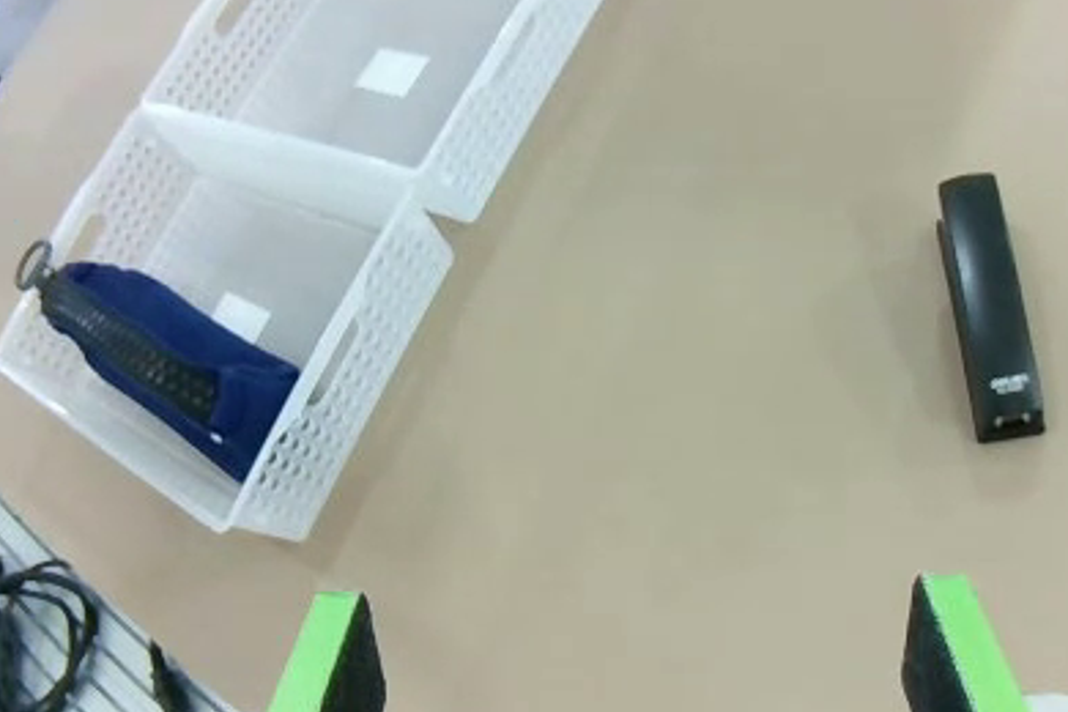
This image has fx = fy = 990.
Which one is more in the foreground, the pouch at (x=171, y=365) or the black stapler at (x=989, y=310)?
The black stapler
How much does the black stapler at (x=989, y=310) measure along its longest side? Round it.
0.12 m
